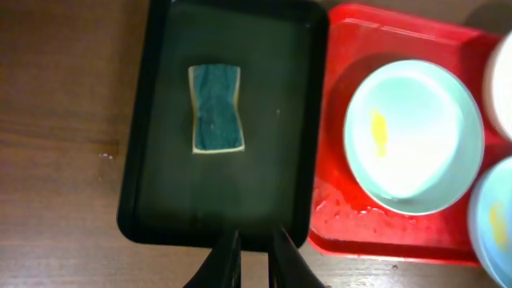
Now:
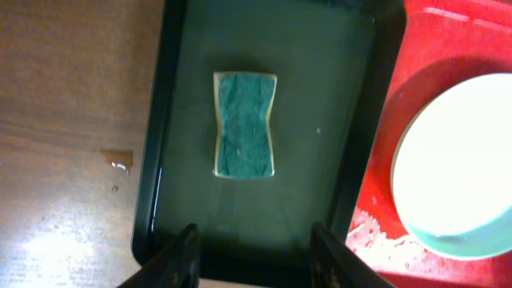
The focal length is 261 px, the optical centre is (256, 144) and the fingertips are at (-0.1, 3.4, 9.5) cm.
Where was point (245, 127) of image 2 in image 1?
[217, 106]
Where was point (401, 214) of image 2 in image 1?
[360, 184]
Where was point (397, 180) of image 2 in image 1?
[350, 151]
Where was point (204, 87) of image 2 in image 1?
[181, 81]
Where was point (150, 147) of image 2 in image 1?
[134, 131]
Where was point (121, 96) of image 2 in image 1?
[109, 94]
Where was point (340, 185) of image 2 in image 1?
[301, 155]
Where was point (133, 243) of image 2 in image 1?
[118, 221]
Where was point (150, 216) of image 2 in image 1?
[135, 195]
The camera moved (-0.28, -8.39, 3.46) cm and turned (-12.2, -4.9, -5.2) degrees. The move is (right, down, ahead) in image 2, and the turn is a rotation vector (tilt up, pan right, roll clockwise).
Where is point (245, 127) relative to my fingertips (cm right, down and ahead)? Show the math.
Match in image 1: (217, 106)
Lens distortion: small
Without the rotation = (217, 106) rotated by (12.2, 4.9, 5.2) degrees = (244, 45)
Shift in y = 45 - 127 = -82 px
Pixels from centre = 45 - 144 = -99 px
Depth = (focal length · move down - pixels from centre · move ahead) / shift = (261 · (-8.39) - (-99) · 3.46) / (-82) = (-2189.79 - (-342.54)) / (-82) = -1847.25 / (-82) = 22.5 cm
Right of the camera = (x - centre x) · depth / focal length = (245 - 256) · 22.5 / 261 = -0.9 cm
Down from the camera = (y - centre y) · depth / focal length = (127 - 144) · 22.5 / 261 = -1.5 cm
From the fingertips = (right, down, depth) - fingertips = (-0.9, -1.5, 22.5) - (-0.1, 3.4, 9.5) = (-0.8, -4.9, 13.0) cm
Between the fingers? no
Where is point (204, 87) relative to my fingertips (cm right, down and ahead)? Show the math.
Match in image 1: (181, 81)
Lens distortion: small
Without the rotation = (181, 81) rotated by (12.2, 4.9, 5.2) degrees = (209, 14)
Shift in y = 14 - 87 = -73 px
Pixels from centre = 14 - 144 = -130 px
Depth = (focal length · move down - pixels from centre · move ahead) / shift = (261 · (-8.39) - (-130) · 3.46) / (-73) = (-2189.79 - (-449.8)) / (-73) = -1739.99 / (-73) = 23.8 cm
Right of the camera = (x - centre x) · depth / focal length = (204 - 256) · 23.8 / 261 = -4.7 cm
Down from the camera = (y - centre y) · depth / focal length = (87 - 144) · 23.8 / 261 = -5.2 cm
From the fingertips = (right, down, depth) - fingertips = (-4.7, -5.2, 23.8) - (-0.1, 3.4, 9.5) = (-4.6, -8.6, 14.3) cm
Between the fingers? no
